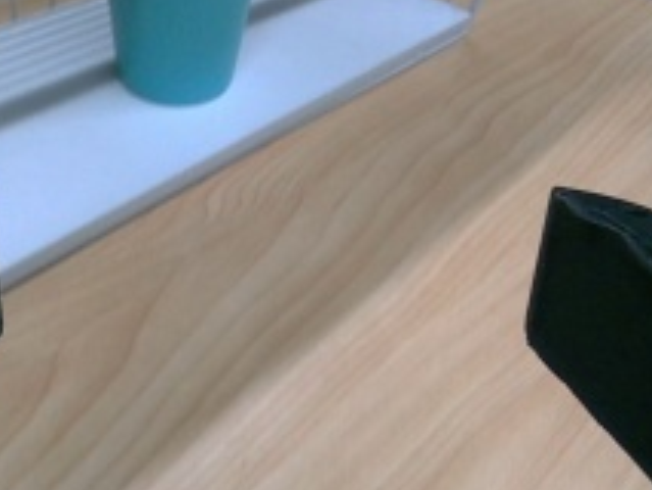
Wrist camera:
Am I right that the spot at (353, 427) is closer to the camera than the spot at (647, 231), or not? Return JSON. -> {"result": false}
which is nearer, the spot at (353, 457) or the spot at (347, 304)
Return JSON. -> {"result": "spot at (353, 457)"}
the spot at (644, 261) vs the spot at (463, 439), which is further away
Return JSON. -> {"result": "spot at (463, 439)"}
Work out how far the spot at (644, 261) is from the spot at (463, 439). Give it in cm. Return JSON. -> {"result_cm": 17.6}
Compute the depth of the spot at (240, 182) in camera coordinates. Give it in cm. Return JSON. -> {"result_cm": 31.7}
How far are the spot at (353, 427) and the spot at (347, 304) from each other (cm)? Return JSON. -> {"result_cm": 5.5}
